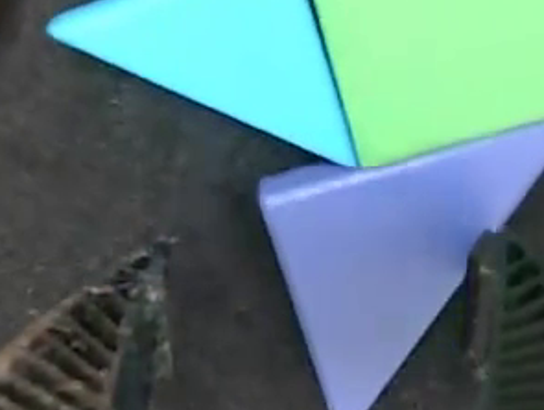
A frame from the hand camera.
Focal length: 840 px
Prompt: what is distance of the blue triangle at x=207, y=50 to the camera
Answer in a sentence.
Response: The blue triangle at x=207, y=50 appears at a camera distance of 0.114 m.

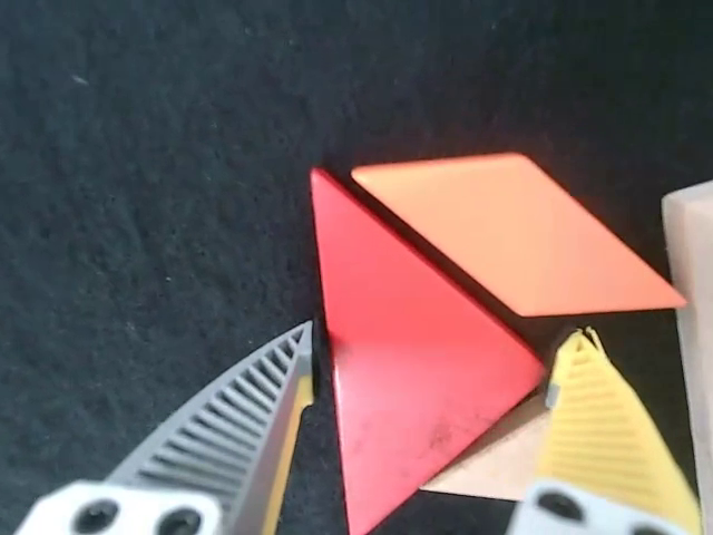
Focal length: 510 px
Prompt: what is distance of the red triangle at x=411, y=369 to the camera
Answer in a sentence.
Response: The red triangle at x=411, y=369 appears at a camera distance of 0.110 m.

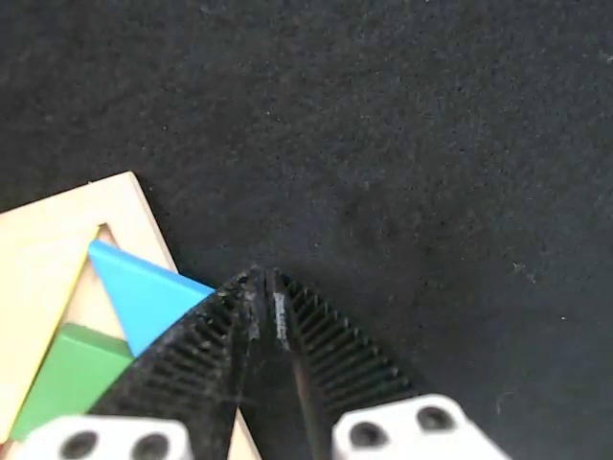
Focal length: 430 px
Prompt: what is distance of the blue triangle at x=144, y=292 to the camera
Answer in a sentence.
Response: The blue triangle at x=144, y=292 appears at a camera distance of 0.125 m.

